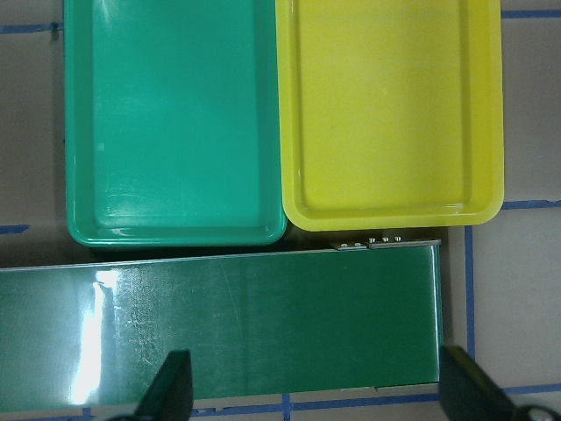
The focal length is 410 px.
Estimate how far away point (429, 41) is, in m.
0.503
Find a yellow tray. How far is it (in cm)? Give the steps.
Position in the image: (390, 85)
Endpoints: (280, 115), (501, 110)
Size in the image = √((501 − 280)² + (115 − 110)²) = 221 px
Physical size ≈ 26.4 cm
Distance from the camera = focal length × physical size / size in the image = 410 × 26.4 / 221 = 49.0 cm
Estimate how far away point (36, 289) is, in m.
0.423
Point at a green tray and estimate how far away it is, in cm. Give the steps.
Position in the image: (173, 160)
Endpoints: (66, 123), (277, 121)
Size in the image = √((277 − 66)² + (123 − 121)²) = 211 px
Physical size ≈ 24.4 cm
Distance from the camera = focal length × physical size / size in the image = 410 × 24.4 / 211 = 47.4 cm
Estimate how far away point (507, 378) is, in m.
0.525
